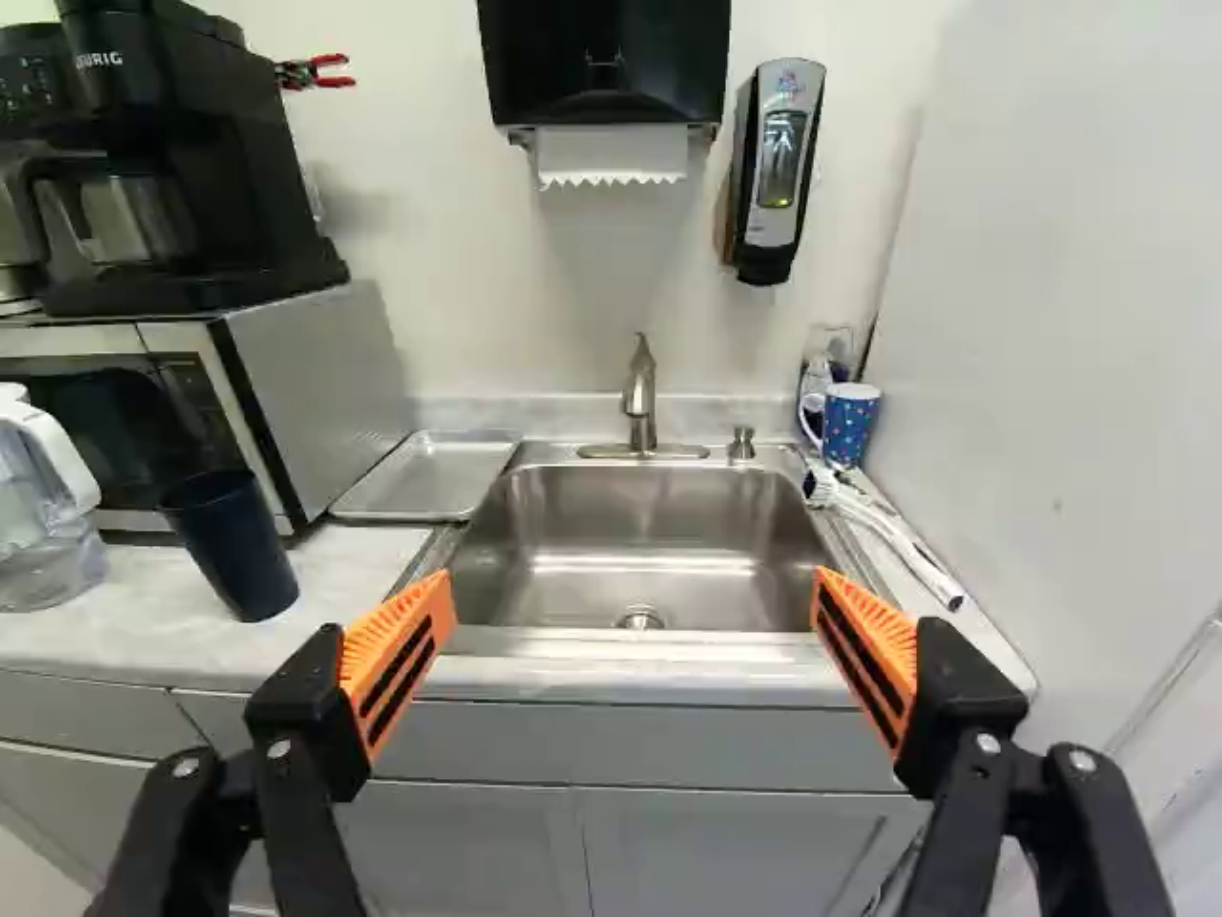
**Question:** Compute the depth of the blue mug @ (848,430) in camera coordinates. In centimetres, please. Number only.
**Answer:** 78.6

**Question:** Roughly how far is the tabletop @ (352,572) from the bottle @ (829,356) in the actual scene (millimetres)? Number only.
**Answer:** 863

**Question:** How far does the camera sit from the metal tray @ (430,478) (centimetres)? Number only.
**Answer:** 81.6

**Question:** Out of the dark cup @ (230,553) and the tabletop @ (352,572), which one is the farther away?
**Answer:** tabletop

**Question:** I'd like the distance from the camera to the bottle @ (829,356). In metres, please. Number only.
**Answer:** 0.852

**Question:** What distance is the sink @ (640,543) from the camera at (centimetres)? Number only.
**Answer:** 91.4

